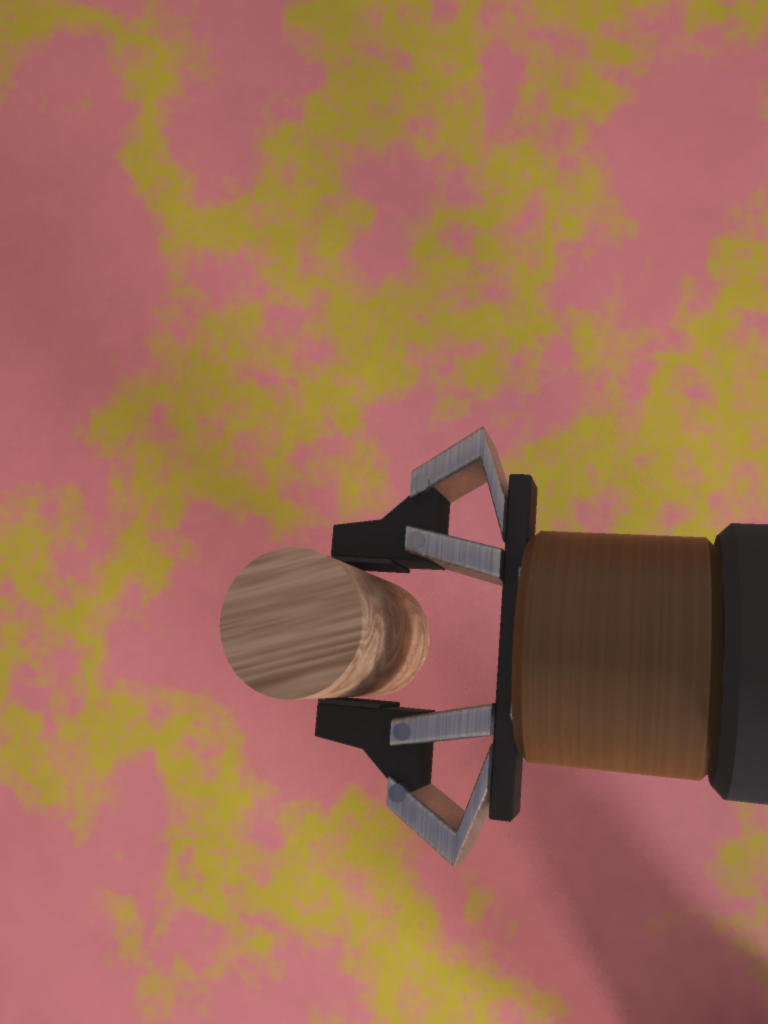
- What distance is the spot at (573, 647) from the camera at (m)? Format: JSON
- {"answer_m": 0.214}
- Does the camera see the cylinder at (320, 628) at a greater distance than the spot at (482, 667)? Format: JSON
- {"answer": false}
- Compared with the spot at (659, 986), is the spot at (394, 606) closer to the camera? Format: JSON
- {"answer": true}
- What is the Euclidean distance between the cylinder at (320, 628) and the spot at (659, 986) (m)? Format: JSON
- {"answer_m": 0.399}
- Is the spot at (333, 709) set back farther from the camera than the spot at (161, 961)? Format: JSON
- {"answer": false}
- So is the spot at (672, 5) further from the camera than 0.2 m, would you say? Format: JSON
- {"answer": true}
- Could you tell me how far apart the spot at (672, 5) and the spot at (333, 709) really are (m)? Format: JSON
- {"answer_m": 0.472}
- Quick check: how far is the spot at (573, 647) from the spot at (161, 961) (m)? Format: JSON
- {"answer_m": 0.403}
